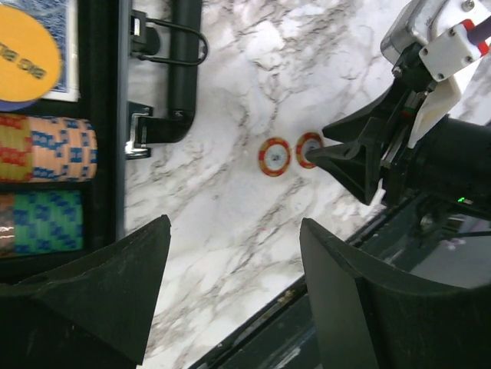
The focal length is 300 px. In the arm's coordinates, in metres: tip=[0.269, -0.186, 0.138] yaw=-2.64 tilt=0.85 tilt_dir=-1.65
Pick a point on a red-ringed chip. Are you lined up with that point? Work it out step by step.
Red-ringed chip: at (275, 157)
Spot straight below the gripper: (162, 186)
Offset right in the picture ≈ 0.115 m
Offset up in the picture ≈ 0.019 m
Picture right, in the arm's axes = (cos(yaw), sin(yaw)) = (cos(-2.64), sin(-2.64)) = (-0.877, -0.481)
Picture up, in the arm's axes = (-sin(yaw), cos(yaw)) = (0.481, -0.877)
Move = offset right · picture right + offset up · picture up = 0.115 · (-0.877, -0.481) + 0.019 · (0.481, -0.877) = (-0.092, -0.072) m
New position = tip + move = (0.269, -0.186) + (-0.092, -0.072) = (0.177, -0.258) m
Length of the move = √((-0.092)² + (-0.072)²) = 0.117 m
Lined up (within 0.02 m)? 0.117 ≥ 0.02, so no
